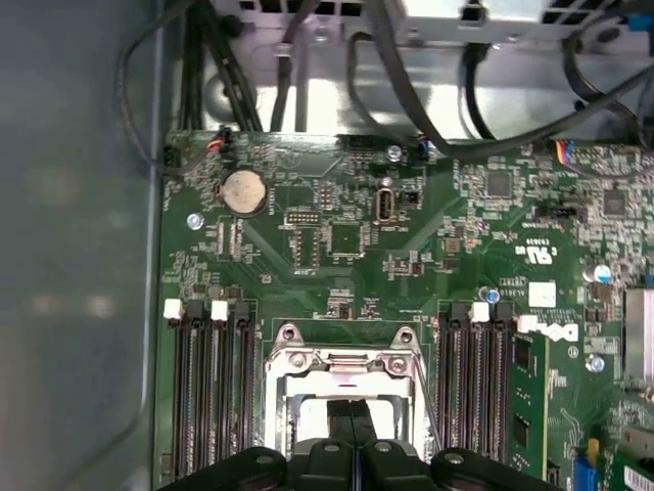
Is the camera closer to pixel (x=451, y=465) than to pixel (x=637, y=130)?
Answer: yep
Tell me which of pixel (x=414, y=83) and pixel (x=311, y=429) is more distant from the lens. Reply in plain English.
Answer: Between pixel (x=311, y=429) and pixel (x=414, y=83), the one that lies farther from the camera is pixel (x=414, y=83).
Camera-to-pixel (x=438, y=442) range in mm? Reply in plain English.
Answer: Pixel (x=438, y=442) is at a depth of 191 millimetres.
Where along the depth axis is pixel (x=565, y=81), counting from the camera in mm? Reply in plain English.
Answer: Pixel (x=565, y=81) lies at roughly 212 millimetres from the camera.
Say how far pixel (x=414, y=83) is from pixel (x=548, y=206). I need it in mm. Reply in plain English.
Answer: The estimated distance from pixel (x=548, y=206) to pixel (x=414, y=83) is 91 millimetres.
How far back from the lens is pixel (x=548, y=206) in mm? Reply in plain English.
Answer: The estimated depth of pixel (x=548, y=206) from the camera is 196 millimetres.
